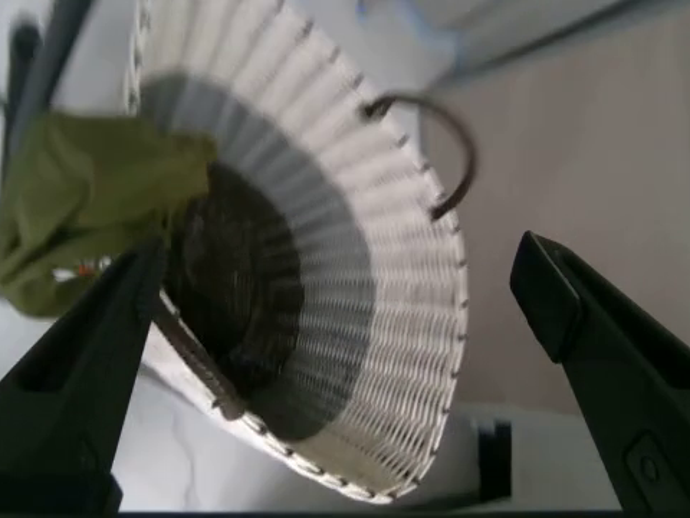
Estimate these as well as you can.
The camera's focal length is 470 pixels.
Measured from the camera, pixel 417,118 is 122.8 cm away.
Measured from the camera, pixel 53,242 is 27.9 cm away.
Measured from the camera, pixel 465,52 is 131.8 cm away.
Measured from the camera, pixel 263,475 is 83.8 cm away.
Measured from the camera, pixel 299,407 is 64.1 cm away.
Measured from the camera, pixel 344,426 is 57.7 cm away.
